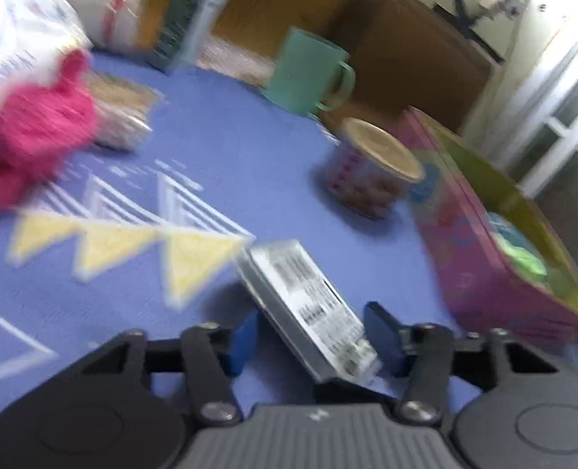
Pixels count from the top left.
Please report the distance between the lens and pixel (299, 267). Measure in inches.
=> about 5.8 in
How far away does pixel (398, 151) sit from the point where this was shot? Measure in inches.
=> about 11.7 in
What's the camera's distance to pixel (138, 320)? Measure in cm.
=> about 13.4 cm
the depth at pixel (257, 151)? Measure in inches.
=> about 11.1 in
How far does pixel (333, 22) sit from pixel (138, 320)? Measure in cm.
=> about 48.4 cm
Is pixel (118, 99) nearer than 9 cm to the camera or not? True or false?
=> false
